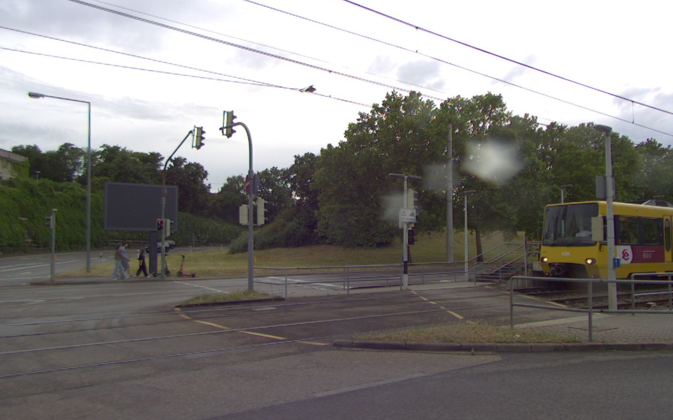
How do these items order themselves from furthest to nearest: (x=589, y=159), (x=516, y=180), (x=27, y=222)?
(x=27, y=222)
(x=589, y=159)
(x=516, y=180)

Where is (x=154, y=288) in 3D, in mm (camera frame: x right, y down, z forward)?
(-6692, 2767, 16412)

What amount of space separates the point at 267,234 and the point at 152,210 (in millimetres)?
35650

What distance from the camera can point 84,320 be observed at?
8.95 metres

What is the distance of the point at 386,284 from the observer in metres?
17.3

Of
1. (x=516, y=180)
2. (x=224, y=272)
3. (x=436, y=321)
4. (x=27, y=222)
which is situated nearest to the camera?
(x=436, y=321)

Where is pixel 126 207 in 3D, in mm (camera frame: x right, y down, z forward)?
(-12549, -160, 26819)

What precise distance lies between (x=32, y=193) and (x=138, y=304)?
63.7 metres

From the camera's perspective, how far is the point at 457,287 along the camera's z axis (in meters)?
16.8

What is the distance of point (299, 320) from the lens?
884 cm

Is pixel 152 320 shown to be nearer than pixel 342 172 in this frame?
Yes

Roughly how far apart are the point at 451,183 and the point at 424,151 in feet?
39.8

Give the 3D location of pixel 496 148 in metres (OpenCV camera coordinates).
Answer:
(16.38, -6.01, 48.60)

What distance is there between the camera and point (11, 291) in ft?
50.8

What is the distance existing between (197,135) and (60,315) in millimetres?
11823

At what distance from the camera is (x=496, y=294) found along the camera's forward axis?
45.1ft

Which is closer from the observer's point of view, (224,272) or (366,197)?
(224,272)

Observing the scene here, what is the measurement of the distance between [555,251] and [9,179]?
235 feet

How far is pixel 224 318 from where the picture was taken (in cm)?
897

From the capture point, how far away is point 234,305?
11.4 meters

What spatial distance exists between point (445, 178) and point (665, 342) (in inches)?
1386

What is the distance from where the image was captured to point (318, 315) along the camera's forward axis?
9.46 m

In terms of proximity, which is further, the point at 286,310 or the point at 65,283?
the point at 65,283
